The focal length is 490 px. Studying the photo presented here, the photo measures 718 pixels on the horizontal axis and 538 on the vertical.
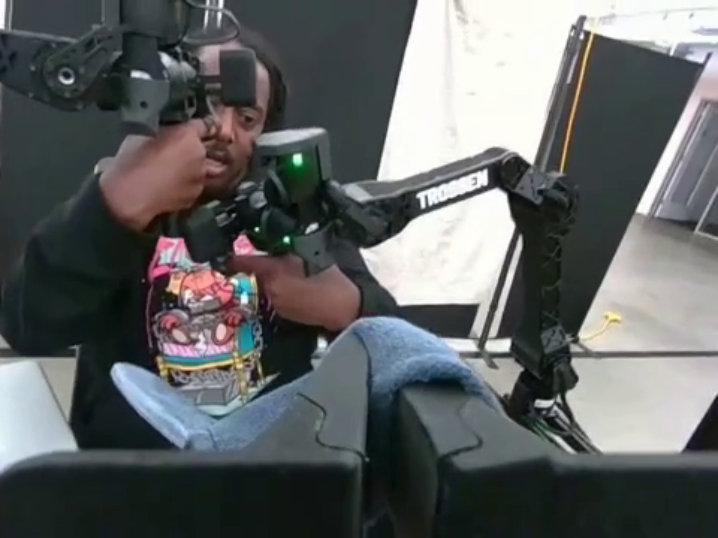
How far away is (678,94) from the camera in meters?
2.716

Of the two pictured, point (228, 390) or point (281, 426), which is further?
point (228, 390)

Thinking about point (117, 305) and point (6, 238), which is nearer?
point (117, 305)

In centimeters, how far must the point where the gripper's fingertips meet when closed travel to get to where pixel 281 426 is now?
4.7

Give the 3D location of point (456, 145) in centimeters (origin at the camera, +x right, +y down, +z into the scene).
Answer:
(47.7, -60.9, 242.6)

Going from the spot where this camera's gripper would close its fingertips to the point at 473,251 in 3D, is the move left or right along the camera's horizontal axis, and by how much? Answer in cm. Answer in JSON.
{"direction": "right", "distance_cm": 63.2}

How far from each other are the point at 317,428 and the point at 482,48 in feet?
8.201

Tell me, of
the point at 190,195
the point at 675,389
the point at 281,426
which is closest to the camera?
the point at 281,426

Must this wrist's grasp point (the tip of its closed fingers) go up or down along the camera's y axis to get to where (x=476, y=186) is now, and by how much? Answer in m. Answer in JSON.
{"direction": "up", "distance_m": 0.123}

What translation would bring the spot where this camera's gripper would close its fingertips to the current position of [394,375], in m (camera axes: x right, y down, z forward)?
(0.005, -0.001, -0.027)

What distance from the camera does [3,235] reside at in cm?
170.1

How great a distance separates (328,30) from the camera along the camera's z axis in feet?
6.408

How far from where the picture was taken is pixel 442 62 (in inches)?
87.41

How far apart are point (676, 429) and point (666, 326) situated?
1442mm

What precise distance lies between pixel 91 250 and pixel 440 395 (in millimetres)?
578

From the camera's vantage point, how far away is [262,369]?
81.9cm

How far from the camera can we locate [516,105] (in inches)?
96.56

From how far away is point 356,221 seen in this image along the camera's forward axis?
21.41 inches

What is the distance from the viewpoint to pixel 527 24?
229.9 centimetres

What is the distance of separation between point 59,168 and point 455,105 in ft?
5.716

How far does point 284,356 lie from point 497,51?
6.609 ft

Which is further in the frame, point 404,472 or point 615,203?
point 615,203

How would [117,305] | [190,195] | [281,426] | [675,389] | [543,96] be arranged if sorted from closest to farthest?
1. [281,426]
2. [190,195]
3. [117,305]
4. [543,96]
5. [675,389]

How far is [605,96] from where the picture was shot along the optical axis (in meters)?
2.570

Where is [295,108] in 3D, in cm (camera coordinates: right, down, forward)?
(-27.5, -68.5, 203.5)

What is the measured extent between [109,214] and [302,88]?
164.1 centimetres

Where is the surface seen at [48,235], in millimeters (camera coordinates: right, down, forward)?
(-374, -41, 544)
